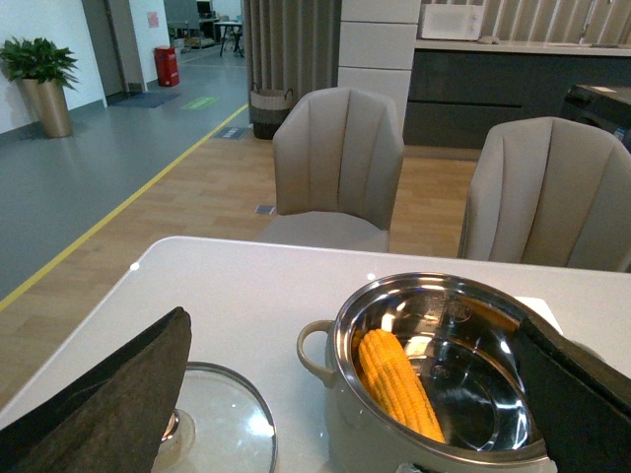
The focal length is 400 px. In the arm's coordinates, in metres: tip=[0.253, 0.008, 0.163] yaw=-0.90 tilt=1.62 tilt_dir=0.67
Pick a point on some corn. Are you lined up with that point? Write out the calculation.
Corn: at (390, 381)
Spot straight below the gripper: below the image
Error right in the image ≈ 0.072 m
Error up in the image ≈ 0.200 m
Image right, in the arm's axes = (cos(yaw), sin(yaw)) = (cos(-0.90), sin(-0.90)) = (0.622, -0.783)
Image up, in the arm's axes = (-sin(yaw), cos(yaw)) = (0.783, 0.622)
Move = error right × image right + error up × image up = 0.072 × (0.622, -0.783) + 0.200 × (0.783, 0.622) = (0.201, 0.068) m
Target = tip + move = (0.253, 0.008) + (0.201, 0.068) = (0.454, 0.076) m
Length of the move = √(0.201² + 0.068²) = 0.212 m
Lined up (within 0.02 m)? 0.212 ≥ 0.02, so no
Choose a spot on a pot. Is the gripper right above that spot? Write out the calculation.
Pot: at (455, 324)
Spot straight below the gripper: below the image
Error right in the image ≈ 0.165 m
Error up in the image ≈ 0.289 m
Image right, in the arm's axes = (cos(yaw), sin(yaw)) = (cos(-0.90), sin(-0.90)) = (0.622, -0.783)
Image up, in the arm's axes = (-sin(yaw), cos(yaw)) = (0.783, 0.622)
Move = error right × image right + error up × image up = 0.165 × (0.622, -0.783) + 0.289 × (0.783, 0.622) = (0.329, 0.051) m
Target = tip + move = (0.253, 0.008) + (0.329, 0.051) = (0.582, 0.059) m
Length of the move = √(0.329² + 0.051²) = 0.333 m
Lined up (within 0.02 m)? 0.333 ≥ 0.02, so no
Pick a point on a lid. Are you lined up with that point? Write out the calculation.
Lid: at (227, 431)
Spot straight below the gripper: below the image
Error right in the image ≈ -0.103 m
Error up in the image ≈ 0.223 m
Image right, in the arm's axes = (cos(yaw), sin(yaw)) = (cos(-0.90), sin(-0.90)) = (0.622, -0.783)
Image up, in the arm's axes = (-sin(yaw), cos(yaw)) = (0.783, 0.622)
Move = error right × image right + error up × image up = -0.103 × (0.622, -0.783) + 0.223 × (0.783, 0.622) = (0.111, 0.219) m
Target = tip + move = (0.253, 0.008) + (0.111, 0.219) = (0.364, 0.227) m
Length of the move = √(0.111² + 0.219²) = 0.246 m
Lined up (within 0.02 m)? 0.246 ≥ 0.02, so no
